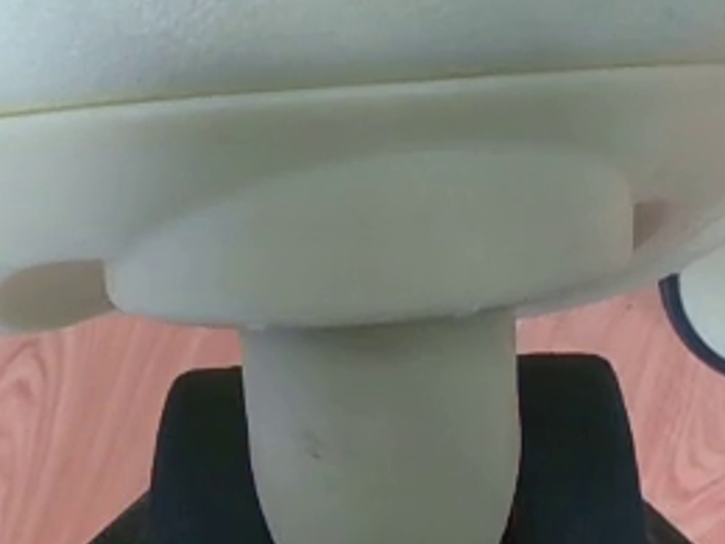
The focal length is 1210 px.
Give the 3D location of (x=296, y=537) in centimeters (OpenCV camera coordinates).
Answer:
(-0.5, 2.3, 10.2)

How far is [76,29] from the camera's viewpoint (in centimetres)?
7.1

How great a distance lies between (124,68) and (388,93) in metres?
0.02

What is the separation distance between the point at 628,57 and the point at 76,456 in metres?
0.39

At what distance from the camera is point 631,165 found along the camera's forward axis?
0.08 m

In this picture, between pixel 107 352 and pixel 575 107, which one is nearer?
pixel 575 107

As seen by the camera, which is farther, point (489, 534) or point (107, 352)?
point (107, 352)

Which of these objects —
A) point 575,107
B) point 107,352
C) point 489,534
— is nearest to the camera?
point 575,107

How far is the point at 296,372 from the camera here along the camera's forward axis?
9.4 centimetres

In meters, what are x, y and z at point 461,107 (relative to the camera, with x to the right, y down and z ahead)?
(0.006, -0.010, 0.074)

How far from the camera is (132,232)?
82mm

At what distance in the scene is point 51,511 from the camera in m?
0.45

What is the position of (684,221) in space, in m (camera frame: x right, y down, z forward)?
(0.023, -0.004, 0.085)

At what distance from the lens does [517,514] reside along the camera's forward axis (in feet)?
0.35

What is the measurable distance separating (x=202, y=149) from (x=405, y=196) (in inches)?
0.52

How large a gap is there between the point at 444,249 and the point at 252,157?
0.046 ft

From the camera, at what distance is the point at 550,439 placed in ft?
0.36

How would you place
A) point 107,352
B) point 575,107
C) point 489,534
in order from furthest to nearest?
point 107,352
point 489,534
point 575,107

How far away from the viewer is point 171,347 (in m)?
0.41

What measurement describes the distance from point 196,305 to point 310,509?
0.080 feet

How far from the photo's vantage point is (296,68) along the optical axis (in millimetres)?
73

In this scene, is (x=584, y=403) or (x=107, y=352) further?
(x=107, y=352)
